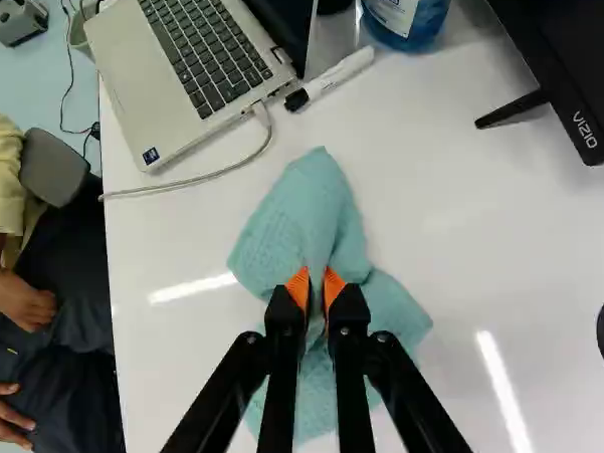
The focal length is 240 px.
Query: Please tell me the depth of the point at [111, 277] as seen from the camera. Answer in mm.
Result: 271 mm
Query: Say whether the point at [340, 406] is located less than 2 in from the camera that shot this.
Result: no
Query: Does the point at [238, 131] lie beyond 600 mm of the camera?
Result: no
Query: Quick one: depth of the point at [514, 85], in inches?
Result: 9.9 in
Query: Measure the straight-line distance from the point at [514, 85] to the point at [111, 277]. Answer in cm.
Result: 49.2 cm
